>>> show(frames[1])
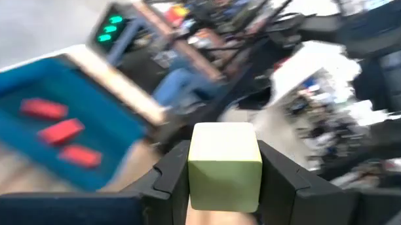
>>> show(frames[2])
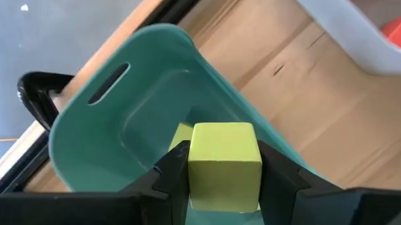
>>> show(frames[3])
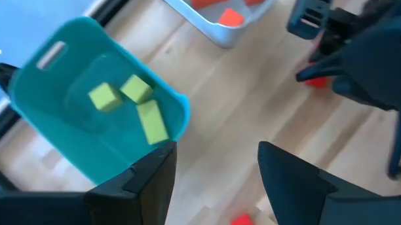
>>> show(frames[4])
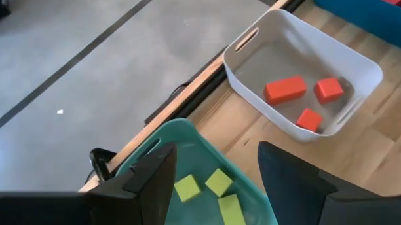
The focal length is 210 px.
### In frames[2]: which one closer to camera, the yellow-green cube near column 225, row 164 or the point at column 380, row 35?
Between the point at column 380, row 35 and the yellow-green cube near column 225, row 164, the nearer to the camera turns out to be the yellow-green cube near column 225, row 164.

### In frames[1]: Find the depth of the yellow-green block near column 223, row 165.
The distance between the lens and the yellow-green block near column 223, row 165 is 3.3 in.

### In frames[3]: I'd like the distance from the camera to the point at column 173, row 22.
Measured from the camera, the point at column 173, row 22 is 13.4 in away.

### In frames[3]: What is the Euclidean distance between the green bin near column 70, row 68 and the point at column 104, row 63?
A string stretched from the green bin near column 70, row 68 to the point at column 104, row 63 would measure 1.9 in.

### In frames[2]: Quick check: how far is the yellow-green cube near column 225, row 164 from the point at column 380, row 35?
From the yellow-green cube near column 225, row 164 to the point at column 380, row 35 it is 6.1 in.

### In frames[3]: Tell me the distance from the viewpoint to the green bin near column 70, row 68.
The green bin near column 70, row 68 has a depth from the camera of 12.3 in.

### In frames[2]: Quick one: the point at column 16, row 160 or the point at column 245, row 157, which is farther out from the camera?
Between the point at column 245, row 157 and the point at column 16, row 160, the object deeper in the scene is the point at column 16, row 160.

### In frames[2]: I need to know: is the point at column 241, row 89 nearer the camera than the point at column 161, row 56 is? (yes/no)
no

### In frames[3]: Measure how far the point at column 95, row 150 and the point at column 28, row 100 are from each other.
The point at column 95, row 150 and the point at column 28, row 100 are 4.1 in apart.

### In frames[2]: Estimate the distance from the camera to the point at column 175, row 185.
Looking through the camera, the point at column 175, row 185 is about 2.6 in away.

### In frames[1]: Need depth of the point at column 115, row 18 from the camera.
The range from the camera to the point at column 115, row 18 is 85.2 in.

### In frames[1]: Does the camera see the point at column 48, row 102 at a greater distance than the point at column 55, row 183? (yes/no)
yes

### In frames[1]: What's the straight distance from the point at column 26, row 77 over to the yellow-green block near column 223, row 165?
In the real scene, the point at column 26, row 77 and the yellow-green block near column 223, row 165 are separated by 19.2 in, point to point.

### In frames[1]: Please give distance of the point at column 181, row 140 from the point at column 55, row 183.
Measured in 3D, the distance from the point at column 181, row 140 to the point at column 55, row 183 is 11.8 in.

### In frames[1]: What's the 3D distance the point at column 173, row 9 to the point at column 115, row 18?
The estimated distance from the point at column 115, row 18 to the point at column 173, row 9 is 30.1 in.

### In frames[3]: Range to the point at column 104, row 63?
Seen from the camera, the point at column 104, row 63 lies at a depth of 13.2 in.

